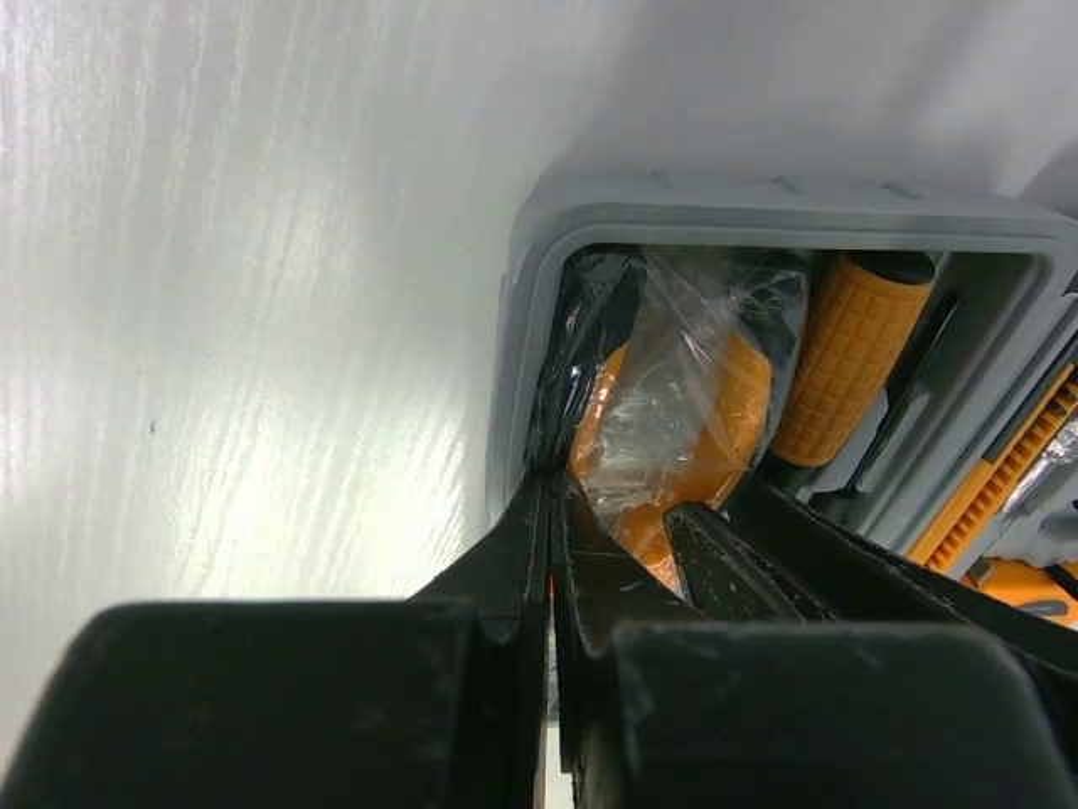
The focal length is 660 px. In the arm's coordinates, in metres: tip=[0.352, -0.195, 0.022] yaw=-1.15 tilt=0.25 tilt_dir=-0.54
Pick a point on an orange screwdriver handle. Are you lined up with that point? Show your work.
Orange screwdriver handle: at (851, 353)
Where the gripper would land: (537, 436)
Offset right in the picture ≈ 0.062 m
Offset up in the picture ≈ 0.031 m
Picture right, in the arm's axes = (cos(yaw), sin(yaw)) = (cos(-1.15), sin(-1.15)) = (0.408, -0.913)
Picture up, in the arm's axes = (-sin(yaw), cos(yaw)) = (0.913, 0.408)
Move = offset right * picture right + offset up * picture up = 0.062 * (0.408, -0.913) + 0.031 * (0.913, 0.408) = (0.054, -0.044) m
New position = tip + move = (0.352, -0.195) + (0.054, -0.044) = (0.406, -0.239) m
Length of the move = sqrt(0.054^2 + (-0.044)^2) = 0.070 m
Lined up (within 0.02 m)? 0.070 >= 0.02, so no
